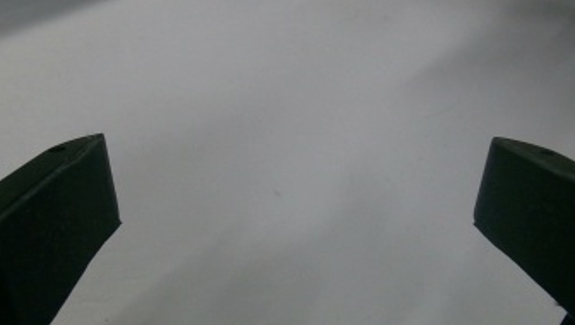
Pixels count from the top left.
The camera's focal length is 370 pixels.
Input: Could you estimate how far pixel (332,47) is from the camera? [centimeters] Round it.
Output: It's about 20 cm away.
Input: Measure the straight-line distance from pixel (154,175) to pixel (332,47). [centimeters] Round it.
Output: About 12 cm.
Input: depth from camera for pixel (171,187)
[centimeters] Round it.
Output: 15 cm or so.
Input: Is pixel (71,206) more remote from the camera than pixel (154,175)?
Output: No.
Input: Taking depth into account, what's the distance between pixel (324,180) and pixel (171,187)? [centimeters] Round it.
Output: Approximately 6 cm.
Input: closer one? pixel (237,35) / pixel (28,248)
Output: Should be pixel (28,248).
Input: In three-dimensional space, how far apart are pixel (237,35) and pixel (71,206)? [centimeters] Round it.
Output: Approximately 15 cm.
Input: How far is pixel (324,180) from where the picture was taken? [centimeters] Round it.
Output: About 15 cm.
